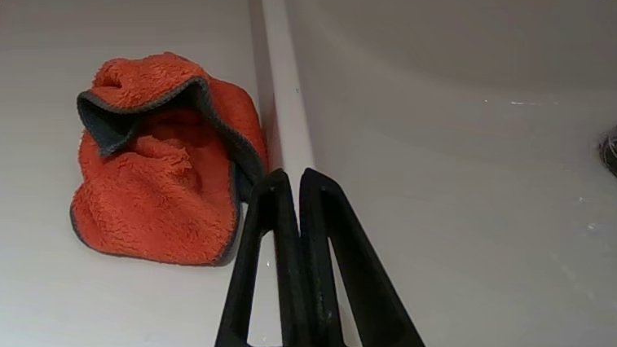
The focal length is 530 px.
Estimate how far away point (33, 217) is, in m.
0.31
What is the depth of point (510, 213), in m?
0.38
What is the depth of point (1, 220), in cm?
31.0
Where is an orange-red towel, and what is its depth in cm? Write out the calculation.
Position in the image: (172, 143)
Opposite edges: (164, 261), (177, 55)
Size in pixels = √((177 − 164)² + (261 − 55)²) = 206 px
Actual size ≈ 11.0 cm
Distance from the camera = focal length × actual size ÷ size in pixels = 530 × 11.0 ÷ 206 = 28.3 cm
